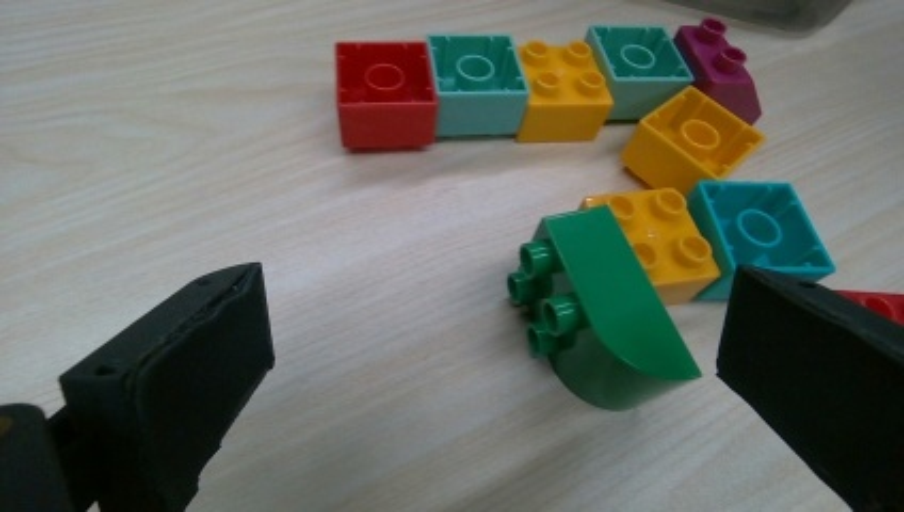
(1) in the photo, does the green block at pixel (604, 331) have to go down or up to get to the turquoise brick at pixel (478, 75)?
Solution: Up
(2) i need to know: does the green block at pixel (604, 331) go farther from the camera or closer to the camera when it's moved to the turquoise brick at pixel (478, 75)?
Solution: Farther
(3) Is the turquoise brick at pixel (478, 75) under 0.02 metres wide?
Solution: Nope
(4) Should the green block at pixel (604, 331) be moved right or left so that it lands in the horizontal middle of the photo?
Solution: Left
